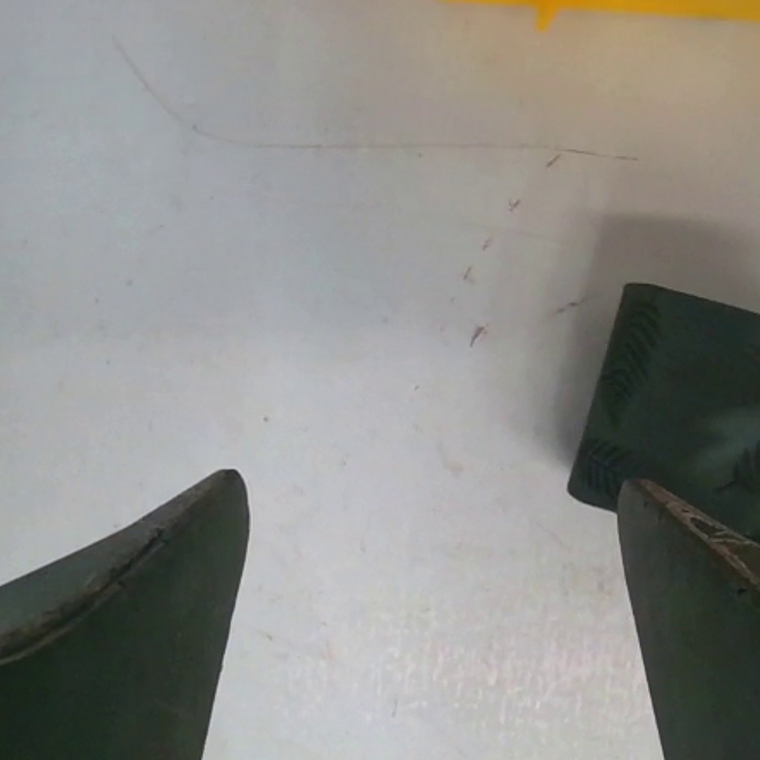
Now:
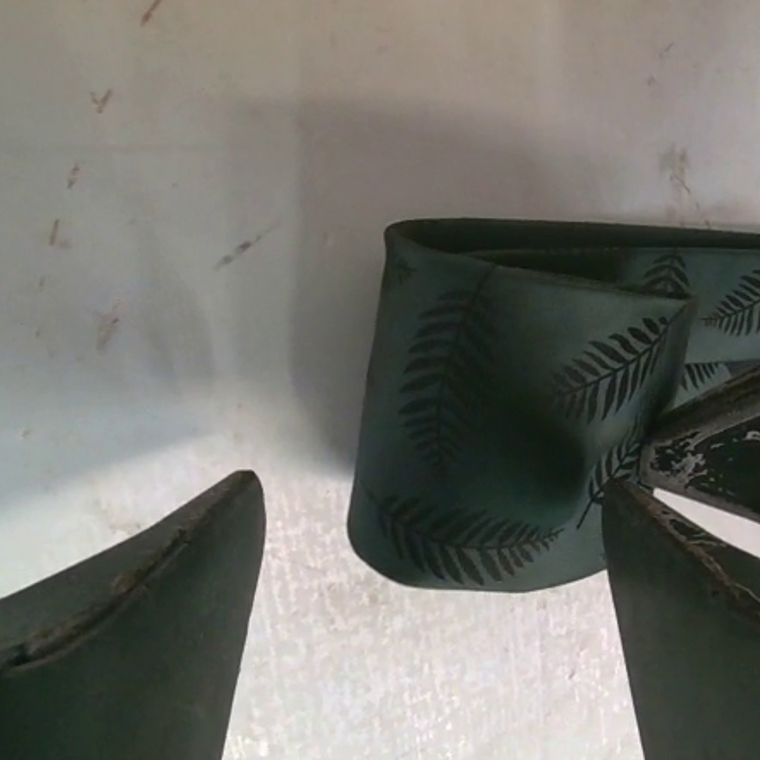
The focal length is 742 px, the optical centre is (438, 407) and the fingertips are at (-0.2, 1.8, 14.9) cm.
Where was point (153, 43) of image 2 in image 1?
[551, 179]
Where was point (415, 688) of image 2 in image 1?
[615, 680]
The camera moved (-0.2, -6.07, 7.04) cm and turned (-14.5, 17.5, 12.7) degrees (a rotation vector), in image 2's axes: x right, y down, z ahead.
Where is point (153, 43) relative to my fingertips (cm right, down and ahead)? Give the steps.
In image 1: (551, 179)
Lens distortion: small
With the camera's turn undone = (551, 179) rotated by (14.5, -17.5, -12.7) degrees = (239, -49)
Parallax in y = -49 - 43 = -92 px
Pixels from centre = -49 - 407 = -456 px
Depth = (focal length * move down - pixels from centre * move ahead) / parallax = (742 * (-6.07) - (-456) * 7.04) / (-92) = (-4503.94 - (-3210.24)) / (-92) = -1293.7 / (-92) = 14.1 cm
Right of the camera = (x - centre x) * depth / focal length = (153 - 438) * 14.1 / 742 = -5.4 cm
Down from the camera = (y - centre y) * depth / focal length = (43 - 407) * 14.1 / 742 = -6.9 cm
From the fingertips = (right, down, depth) - fingertips = (-5.4, -6.9, 14.1) - (-0.2, 1.8, 14.9) = (-5.2, -8.7, -0.8) cm
If I closed now, would that point be between the fingertips? no
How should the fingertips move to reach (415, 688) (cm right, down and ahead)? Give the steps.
In image 1: (615, 680)
Lens distortion: small
With the camera's turn undone = (615, 680) rotated by (14.5, -17.5, -12.7) degrees = (413, 459)
Parallax in y = 459 - 688 = -229 px
Pixels from centre = 459 - 407 = 52 px
Depth = (focal length * move down - pixels from centre * move ahead) / parallax = (742 * (-6.07) - 52 * 7.04) / (-229) = (-4503.94 - 366.08) / (-229) = -4870.02 / (-229) = 21.3 cm
Right of the camera = (x - centre x) * depth / focal length = (415 - 438) * 21.3 / 742 = -0.7 cm
Down from the camera = (y - centre y) * depth / focal length = (688 - 407) * 21.3 / 742 = 8.1 cm
From the fingertips = (right, down, depth) - fingertips = (-0.7, 8.1, 21.3) - (-0.2, 1.8, 14.9) = (-0.5, 6.3, 6.4) cm
If I closed now, would that point be between the fingertips? no
